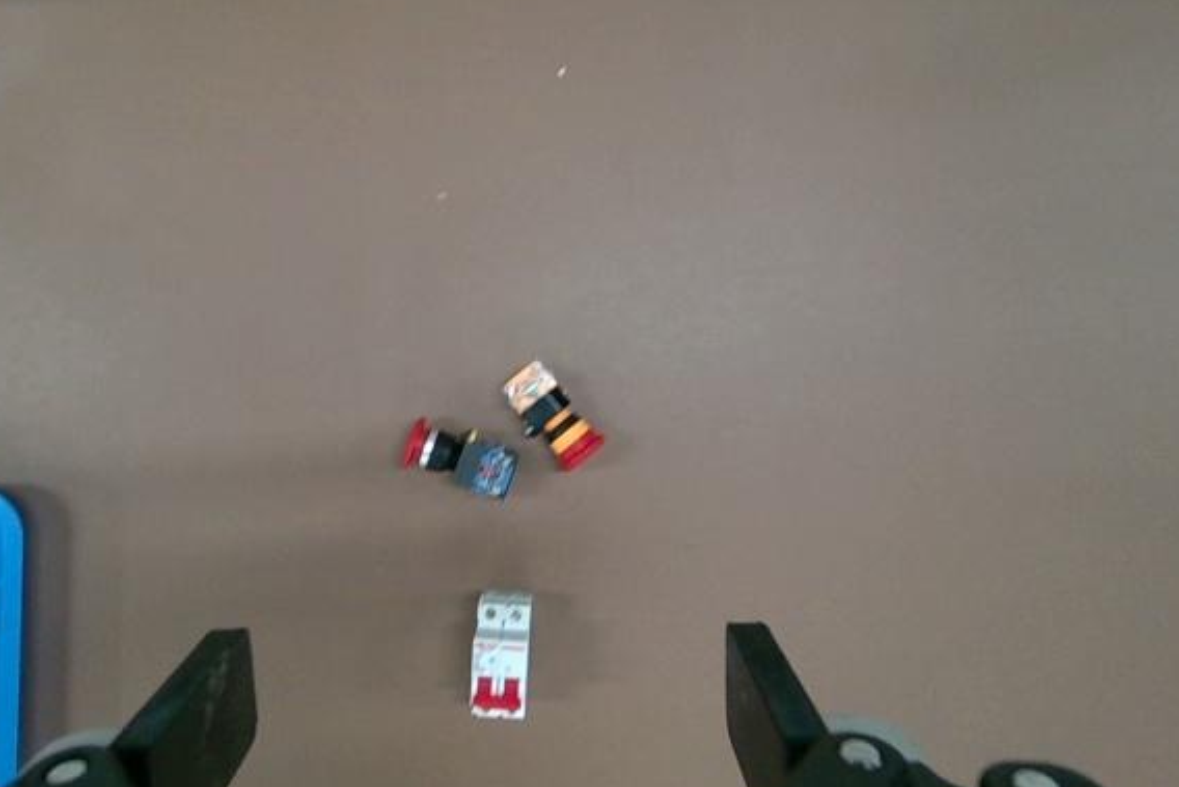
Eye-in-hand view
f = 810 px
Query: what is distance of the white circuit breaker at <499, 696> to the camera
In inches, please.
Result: 20.3 in.
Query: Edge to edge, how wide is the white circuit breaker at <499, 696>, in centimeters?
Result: 3.6 cm.
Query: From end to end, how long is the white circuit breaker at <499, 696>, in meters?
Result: 0.080 m.
